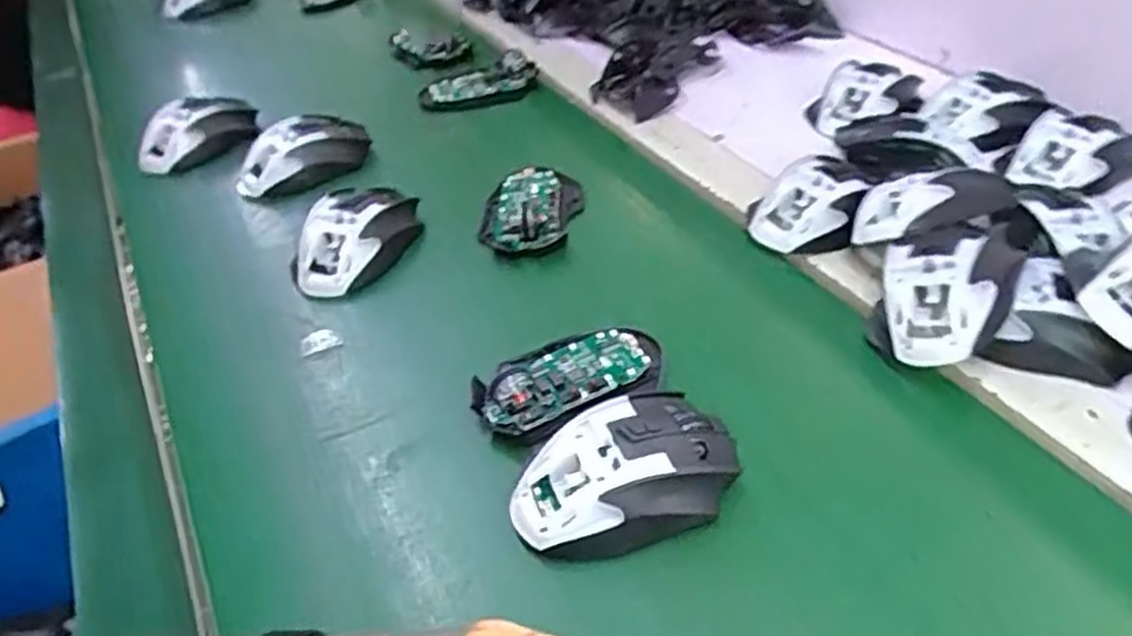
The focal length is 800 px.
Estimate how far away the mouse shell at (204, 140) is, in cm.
72.1
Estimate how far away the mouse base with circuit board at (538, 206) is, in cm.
61.0
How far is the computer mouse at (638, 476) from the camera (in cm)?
40.2
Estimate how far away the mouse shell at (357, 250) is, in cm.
58.1
